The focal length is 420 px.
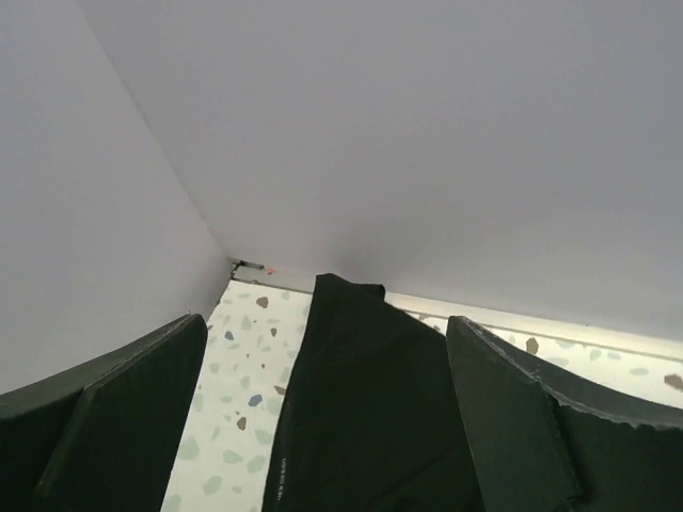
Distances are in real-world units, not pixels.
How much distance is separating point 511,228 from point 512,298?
0.106m

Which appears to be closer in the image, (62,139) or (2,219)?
(2,219)

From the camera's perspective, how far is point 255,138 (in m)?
0.395

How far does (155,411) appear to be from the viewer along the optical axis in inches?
4.33

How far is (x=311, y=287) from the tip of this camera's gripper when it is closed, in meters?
0.393

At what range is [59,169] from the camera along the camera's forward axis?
13.95 inches

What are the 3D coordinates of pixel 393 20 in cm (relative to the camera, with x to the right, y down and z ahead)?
(3.0, -15.8, 27.3)

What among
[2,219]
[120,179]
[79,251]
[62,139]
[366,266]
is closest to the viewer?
[2,219]

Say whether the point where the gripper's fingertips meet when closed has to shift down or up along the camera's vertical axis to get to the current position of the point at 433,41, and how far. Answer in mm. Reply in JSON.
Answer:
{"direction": "up", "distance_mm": 170}

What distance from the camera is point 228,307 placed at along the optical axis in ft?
1.770

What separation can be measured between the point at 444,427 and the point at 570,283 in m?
0.191

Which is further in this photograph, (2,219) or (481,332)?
(2,219)

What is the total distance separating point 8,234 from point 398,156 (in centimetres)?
32.1

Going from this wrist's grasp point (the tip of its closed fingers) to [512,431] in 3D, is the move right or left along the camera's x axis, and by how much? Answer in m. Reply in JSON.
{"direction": "right", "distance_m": 0.045}

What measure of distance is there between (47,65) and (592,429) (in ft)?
1.414

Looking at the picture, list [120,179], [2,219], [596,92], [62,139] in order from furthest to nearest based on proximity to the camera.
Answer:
[120,179]
[62,139]
[2,219]
[596,92]

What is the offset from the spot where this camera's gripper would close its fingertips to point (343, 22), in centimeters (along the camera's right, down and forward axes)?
(0.5, -18.8, 13.7)

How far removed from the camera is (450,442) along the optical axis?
35.2 cm

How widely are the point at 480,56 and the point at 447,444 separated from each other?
11.91 inches

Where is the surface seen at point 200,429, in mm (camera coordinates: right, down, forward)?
(-158, 182, 441)

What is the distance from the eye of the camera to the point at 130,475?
0.097 metres

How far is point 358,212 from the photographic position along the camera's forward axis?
43.1 cm

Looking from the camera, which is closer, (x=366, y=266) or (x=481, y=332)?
(x=481, y=332)

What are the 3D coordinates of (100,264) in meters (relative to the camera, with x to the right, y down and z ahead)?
(-0.243, 0.005, 0.405)

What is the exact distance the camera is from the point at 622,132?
0.929 feet

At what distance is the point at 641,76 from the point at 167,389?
30.8cm

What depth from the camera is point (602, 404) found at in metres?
0.076
